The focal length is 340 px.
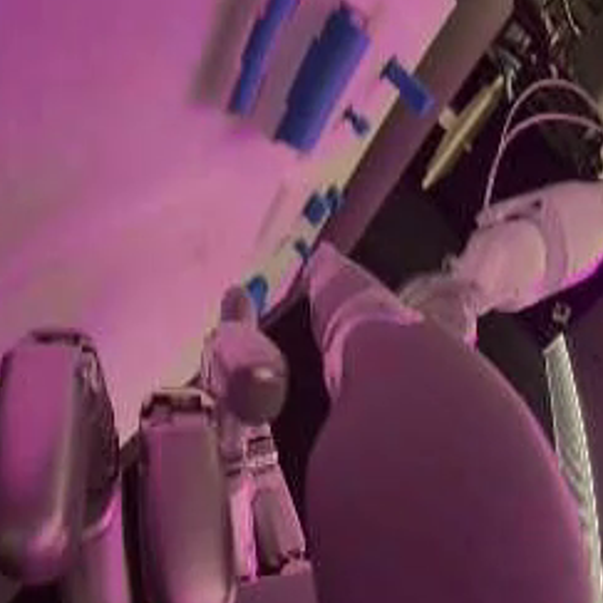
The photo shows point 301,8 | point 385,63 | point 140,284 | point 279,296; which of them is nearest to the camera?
point 301,8

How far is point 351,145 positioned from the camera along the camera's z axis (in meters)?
0.32

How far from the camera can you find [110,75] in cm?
9.2

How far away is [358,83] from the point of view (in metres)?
0.23

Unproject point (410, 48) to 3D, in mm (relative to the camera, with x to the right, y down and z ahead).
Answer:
(97, -191, 272)

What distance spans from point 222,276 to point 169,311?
57 millimetres

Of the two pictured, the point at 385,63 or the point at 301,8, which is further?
the point at 385,63

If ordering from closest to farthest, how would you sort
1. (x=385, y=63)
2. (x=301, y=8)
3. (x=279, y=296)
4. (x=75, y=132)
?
(x=75, y=132), (x=301, y=8), (x=385, y=63), (x=279, y=296)

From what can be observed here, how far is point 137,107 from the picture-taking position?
0.11 metres

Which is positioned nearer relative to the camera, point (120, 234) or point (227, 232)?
point (120, 234)

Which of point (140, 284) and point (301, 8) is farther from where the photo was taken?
point (140, 284)

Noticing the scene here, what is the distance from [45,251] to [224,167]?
102mm

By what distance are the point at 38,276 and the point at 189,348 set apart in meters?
0.20

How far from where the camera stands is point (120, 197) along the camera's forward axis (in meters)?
0.13

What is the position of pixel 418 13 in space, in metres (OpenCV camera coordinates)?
(0.093, -0.196, 0.236)

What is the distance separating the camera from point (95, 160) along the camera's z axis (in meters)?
0.11

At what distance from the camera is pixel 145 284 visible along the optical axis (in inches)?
7.19

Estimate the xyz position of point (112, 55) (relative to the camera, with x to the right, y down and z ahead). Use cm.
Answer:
(-5.9, -6.5, 8.8)

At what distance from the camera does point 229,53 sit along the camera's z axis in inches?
5.11

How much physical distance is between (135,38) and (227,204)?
4.77 inches

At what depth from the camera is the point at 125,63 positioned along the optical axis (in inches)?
3.71

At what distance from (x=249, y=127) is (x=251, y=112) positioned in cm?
1.5

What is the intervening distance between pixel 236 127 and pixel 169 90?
5.3 cm
